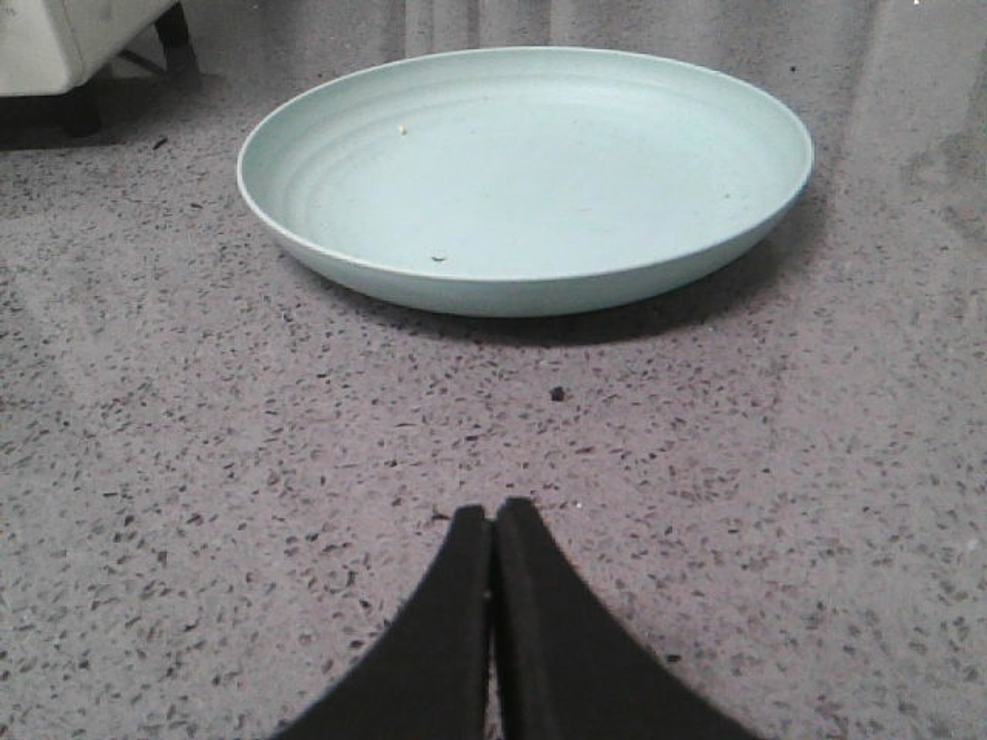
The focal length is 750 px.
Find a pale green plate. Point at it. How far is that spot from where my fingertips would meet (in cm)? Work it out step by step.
Where the fingertips would meet: pixel (503, 558), depth ≈ 11.7 cm
Pale green plate: pixel (526, 171), depth ≈ 30.2 cm
Forward = object depth - fingertip depth = 30.2 - 11.7 = 18.5 cm
Right of the fingertips ≈ 1.0 cm
Down from the fingertips ≈ -10.5 cm
Straight-line distance = sqrt(forward^2 + right^2 + down^2) = sqrt(18.5^2 + 1.0^2 + (-10.5)^2) = 21.3 cm
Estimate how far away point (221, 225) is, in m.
0.29
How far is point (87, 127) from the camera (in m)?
0.36
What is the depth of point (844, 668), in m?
0.14
